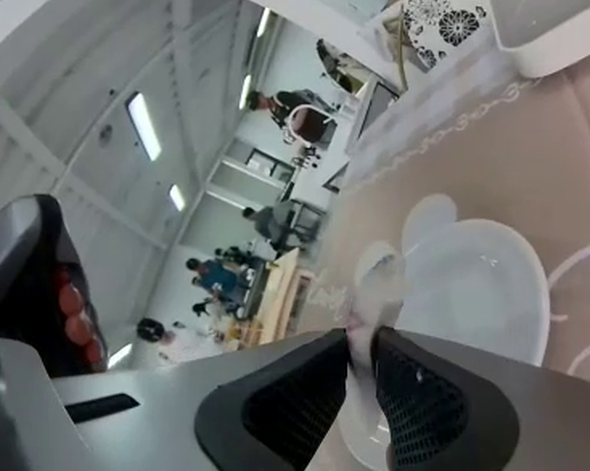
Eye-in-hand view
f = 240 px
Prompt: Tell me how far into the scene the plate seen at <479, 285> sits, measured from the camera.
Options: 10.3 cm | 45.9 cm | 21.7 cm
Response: 10.3 cm

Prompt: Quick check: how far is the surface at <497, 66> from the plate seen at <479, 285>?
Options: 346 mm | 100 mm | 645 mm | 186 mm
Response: 186 mm

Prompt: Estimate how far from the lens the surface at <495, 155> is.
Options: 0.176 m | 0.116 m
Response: 0.116 m

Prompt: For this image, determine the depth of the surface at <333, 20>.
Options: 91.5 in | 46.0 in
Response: 46.0 in

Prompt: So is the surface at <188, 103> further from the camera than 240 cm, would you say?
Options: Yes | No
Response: Yes

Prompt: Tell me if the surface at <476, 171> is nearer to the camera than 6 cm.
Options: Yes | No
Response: No

